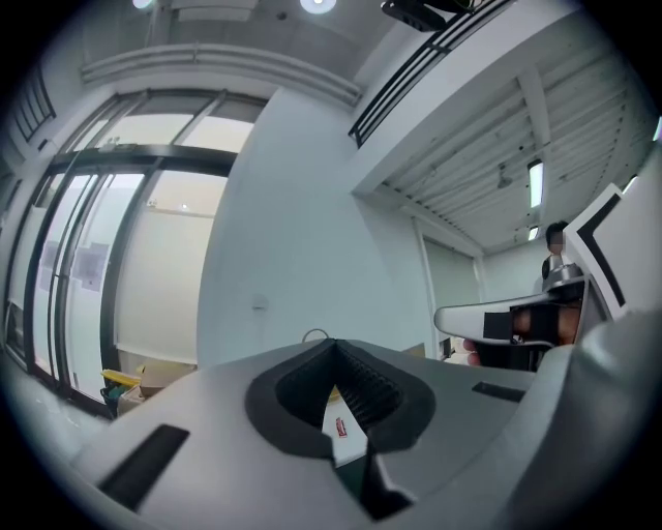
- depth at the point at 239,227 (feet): 3.2
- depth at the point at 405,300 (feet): 5.3
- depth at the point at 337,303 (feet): 4.0
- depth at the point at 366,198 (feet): 5.8
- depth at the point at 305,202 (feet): 4.3
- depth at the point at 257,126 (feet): 4.2
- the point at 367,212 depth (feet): 5.5
